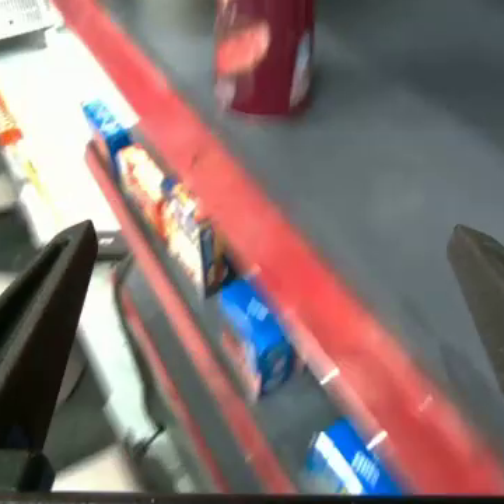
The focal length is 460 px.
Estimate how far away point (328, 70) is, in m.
0.324
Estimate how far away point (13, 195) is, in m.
0.434
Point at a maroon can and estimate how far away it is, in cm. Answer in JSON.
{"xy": [265, 27], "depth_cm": 24.2}
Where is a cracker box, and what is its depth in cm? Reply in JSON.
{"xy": [259, 349], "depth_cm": 48.6}
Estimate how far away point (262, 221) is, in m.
0.255
